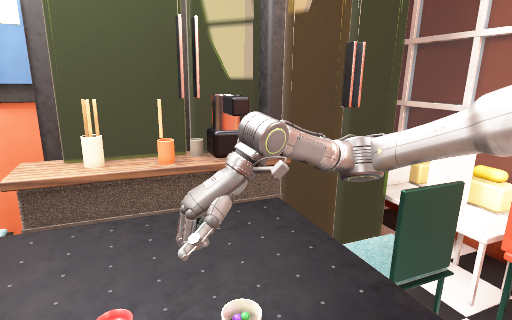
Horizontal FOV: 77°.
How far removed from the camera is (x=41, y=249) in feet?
4.146

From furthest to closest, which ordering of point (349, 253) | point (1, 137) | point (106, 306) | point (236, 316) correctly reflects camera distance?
point (1, 137), point (349, 253), point (106, 306), point (236, 316)

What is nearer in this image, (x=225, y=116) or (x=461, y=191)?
(x=461, y=191)

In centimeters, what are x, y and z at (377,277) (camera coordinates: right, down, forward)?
(42.6, 41.2, 112.0)

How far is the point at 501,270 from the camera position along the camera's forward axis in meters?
2.482

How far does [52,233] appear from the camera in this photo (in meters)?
1.393

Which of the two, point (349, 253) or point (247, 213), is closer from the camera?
point (349, 253)

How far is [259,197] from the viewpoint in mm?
1995

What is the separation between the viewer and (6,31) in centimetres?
218.6

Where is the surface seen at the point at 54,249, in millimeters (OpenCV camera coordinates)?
(-798, 354, 1265)

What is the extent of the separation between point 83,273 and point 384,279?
1.048 m

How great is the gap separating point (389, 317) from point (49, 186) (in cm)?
152.3

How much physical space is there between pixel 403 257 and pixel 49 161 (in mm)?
1926

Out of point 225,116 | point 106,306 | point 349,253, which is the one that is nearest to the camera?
point 106,306

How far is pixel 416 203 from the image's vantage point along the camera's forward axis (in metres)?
1.448

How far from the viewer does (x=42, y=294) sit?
100.5cm

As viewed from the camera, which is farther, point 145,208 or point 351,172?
point 145,208

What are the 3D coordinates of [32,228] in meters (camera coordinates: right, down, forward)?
(-1.079, 0.331, 1.543)

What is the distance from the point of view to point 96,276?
1099 mm

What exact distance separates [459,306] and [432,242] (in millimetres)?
881

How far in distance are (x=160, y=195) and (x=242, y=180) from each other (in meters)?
1.293

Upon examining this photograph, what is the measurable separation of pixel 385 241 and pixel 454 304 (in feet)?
2.333

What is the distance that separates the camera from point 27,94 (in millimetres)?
2340
